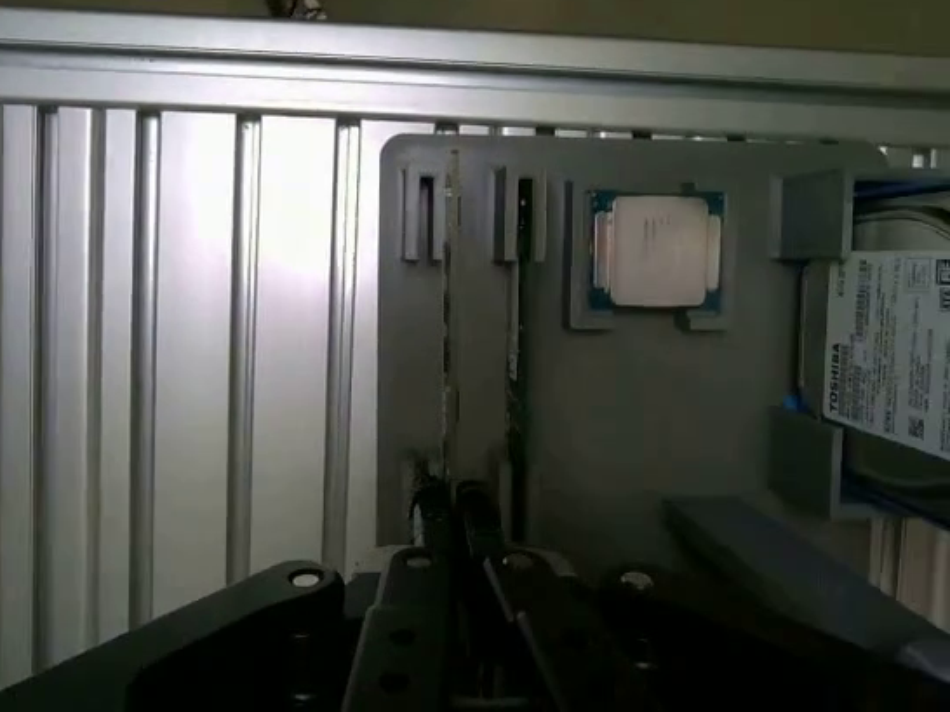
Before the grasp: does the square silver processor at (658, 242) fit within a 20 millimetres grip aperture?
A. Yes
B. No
B
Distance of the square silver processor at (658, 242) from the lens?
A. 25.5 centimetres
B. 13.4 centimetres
A
